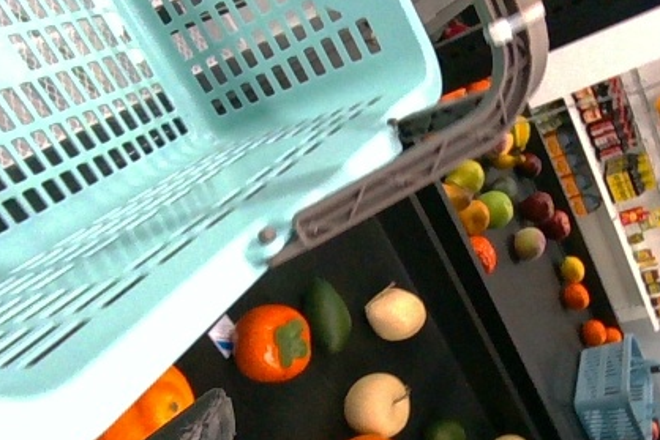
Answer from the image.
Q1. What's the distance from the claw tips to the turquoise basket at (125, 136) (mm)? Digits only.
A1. 404

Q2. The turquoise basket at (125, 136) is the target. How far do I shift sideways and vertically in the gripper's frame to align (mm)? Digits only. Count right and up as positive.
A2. -211, -57

